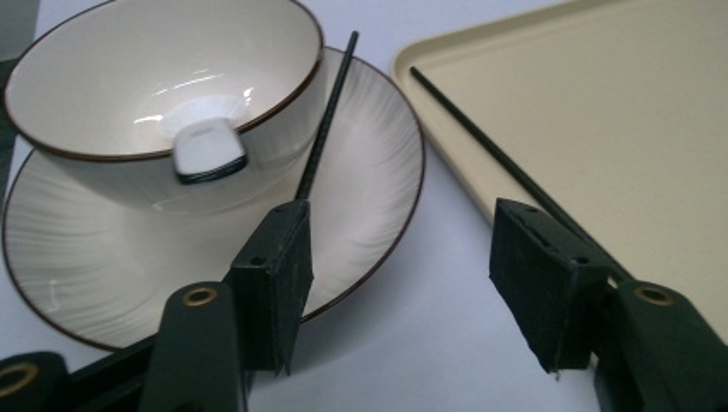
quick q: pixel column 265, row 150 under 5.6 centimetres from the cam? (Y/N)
N
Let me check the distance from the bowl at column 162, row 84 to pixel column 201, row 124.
9.4 centimetres
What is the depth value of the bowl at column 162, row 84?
17.7 centimetres
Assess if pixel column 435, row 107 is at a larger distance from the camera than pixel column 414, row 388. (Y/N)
Y
